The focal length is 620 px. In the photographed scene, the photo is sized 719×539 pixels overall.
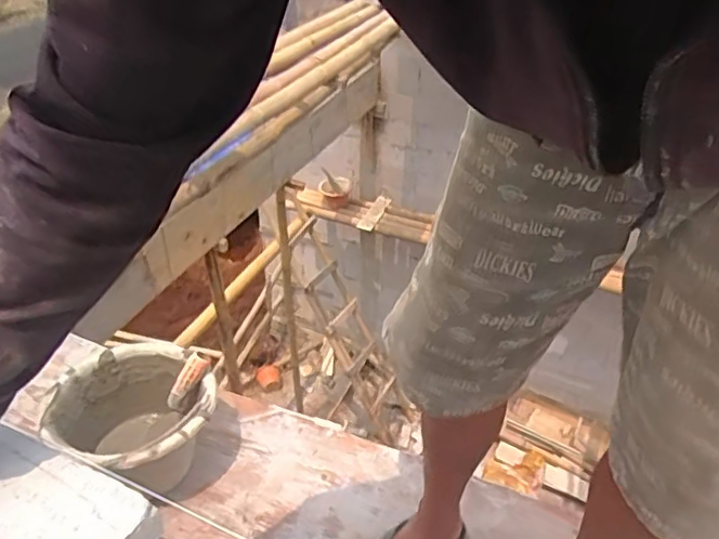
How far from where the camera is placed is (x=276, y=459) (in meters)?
1.073

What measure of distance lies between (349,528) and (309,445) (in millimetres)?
175

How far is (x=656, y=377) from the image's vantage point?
1.718ft

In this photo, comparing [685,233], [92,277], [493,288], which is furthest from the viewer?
[493,288]

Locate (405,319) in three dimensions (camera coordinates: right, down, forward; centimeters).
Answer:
(5.1, 5.5, 68.2)

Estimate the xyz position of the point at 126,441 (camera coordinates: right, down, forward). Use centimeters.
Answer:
(-39.2, 28.8, 105.3)

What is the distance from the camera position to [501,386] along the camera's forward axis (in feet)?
2.122

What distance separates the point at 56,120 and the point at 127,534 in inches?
10.26

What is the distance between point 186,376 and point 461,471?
466 mm

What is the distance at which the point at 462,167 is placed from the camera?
55.9cm

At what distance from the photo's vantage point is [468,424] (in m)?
0.765

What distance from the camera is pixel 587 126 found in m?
0.260

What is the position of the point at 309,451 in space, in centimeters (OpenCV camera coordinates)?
(-8.7, 31.7, 108.4)

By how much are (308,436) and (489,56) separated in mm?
951

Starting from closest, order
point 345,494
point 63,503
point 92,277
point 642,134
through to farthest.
point 642,134 < point 92,277 < point 63,503 < point 345,494

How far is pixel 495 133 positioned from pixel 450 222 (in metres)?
0.098

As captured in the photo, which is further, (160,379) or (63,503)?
(160,379)

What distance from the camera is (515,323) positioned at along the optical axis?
0.590 meters

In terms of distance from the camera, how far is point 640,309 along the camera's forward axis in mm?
578

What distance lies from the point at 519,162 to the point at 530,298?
0.434 feet

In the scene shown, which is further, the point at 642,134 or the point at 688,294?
the point at 688,294

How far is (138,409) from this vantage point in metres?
1.061

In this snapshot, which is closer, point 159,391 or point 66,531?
point 66,531
